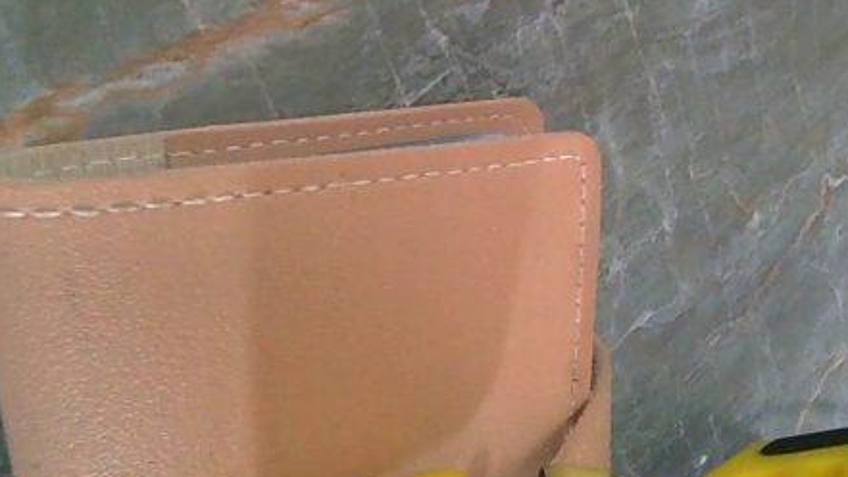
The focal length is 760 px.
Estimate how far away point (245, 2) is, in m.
0.092
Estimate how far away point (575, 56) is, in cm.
13.2
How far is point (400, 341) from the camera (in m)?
0.090
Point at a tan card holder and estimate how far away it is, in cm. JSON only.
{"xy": [250, 324], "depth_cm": 8.0}
